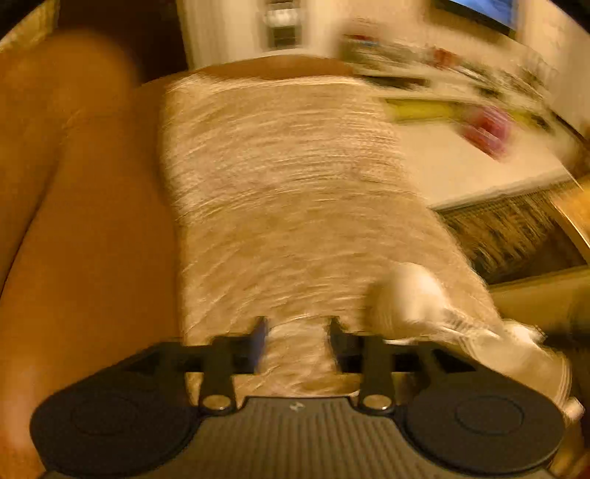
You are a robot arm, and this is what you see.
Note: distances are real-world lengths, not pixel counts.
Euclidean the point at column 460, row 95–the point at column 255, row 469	221.1 cm
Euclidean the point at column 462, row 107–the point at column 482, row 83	28.2 cm
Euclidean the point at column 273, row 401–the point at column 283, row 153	54.7 cm
